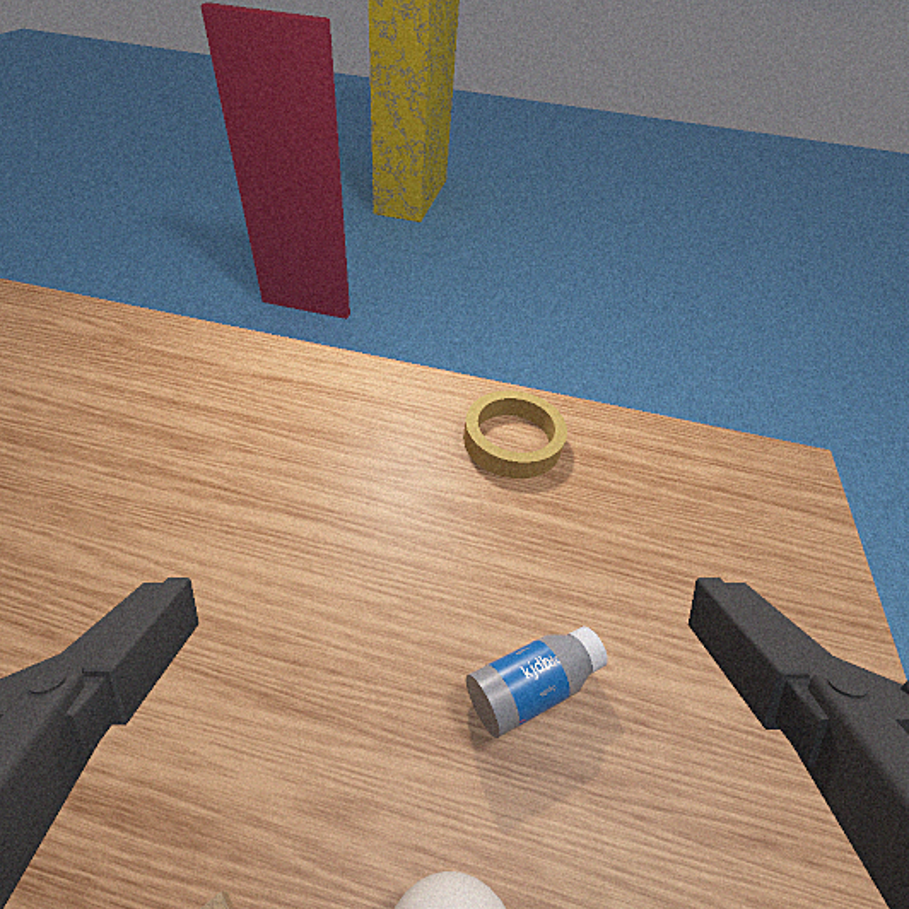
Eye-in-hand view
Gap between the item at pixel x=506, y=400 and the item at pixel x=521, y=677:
16.1 centimeters
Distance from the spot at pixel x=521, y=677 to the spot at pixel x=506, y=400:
29.2 centimeters
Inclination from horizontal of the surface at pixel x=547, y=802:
0°
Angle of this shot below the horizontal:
47°
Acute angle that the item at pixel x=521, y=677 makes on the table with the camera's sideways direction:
29°
